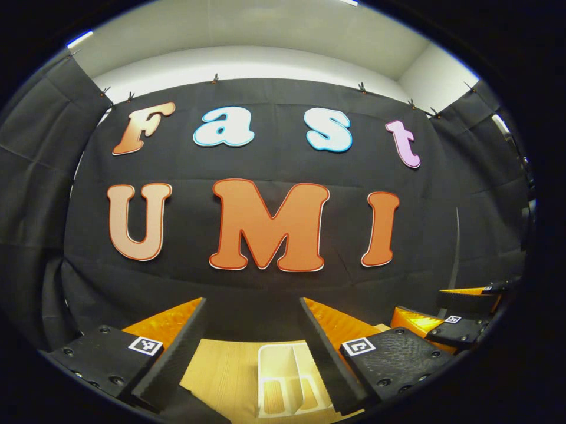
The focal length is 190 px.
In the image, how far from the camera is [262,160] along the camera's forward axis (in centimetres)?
61.0

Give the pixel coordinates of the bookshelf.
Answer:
(288, 376)

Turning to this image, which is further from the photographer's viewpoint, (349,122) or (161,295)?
(349,122)

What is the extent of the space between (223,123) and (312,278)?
70.4 cm

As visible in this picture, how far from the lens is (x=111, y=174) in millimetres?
519

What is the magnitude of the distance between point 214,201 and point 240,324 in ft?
1.676

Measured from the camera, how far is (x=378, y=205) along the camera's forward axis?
643 millimetres

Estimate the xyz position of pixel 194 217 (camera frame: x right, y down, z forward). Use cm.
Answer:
(-28.3, 2.0, 55.6)

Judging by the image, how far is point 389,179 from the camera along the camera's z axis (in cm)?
67.5

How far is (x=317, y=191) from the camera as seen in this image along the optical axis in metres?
0.604

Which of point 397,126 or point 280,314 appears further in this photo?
point 397,126

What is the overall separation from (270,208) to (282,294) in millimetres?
326

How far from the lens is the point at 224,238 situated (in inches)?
21.57

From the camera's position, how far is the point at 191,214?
55.6cm

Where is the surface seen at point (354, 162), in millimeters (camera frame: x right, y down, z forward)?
(273, -206, 650)

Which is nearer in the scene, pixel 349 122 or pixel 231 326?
pixel 231 326

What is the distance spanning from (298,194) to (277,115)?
1.199 feet

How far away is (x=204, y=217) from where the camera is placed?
560 millimetres
